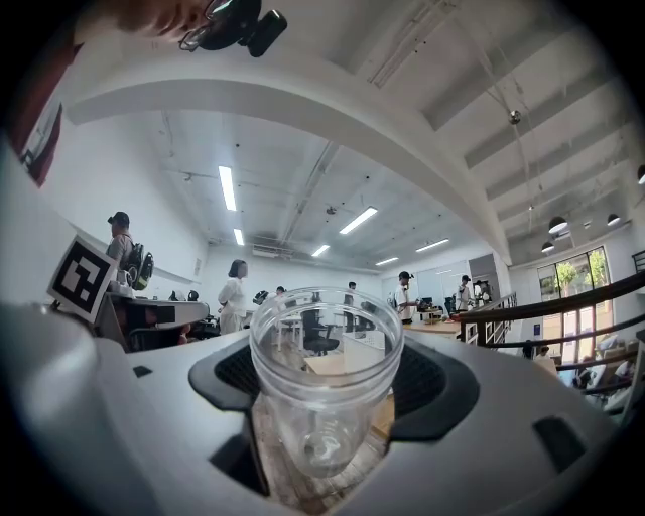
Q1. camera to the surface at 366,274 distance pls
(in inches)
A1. Maybe 302.6 in.

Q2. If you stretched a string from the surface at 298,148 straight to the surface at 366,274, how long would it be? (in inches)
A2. They're about 259.7 in apart.

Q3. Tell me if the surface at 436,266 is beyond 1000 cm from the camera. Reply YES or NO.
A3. NO

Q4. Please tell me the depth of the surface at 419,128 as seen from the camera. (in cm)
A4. Estimated at 149.6 cm.

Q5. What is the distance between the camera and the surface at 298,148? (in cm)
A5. Its depth is about 223.7 cm.

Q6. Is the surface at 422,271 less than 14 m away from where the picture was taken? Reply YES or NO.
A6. YES

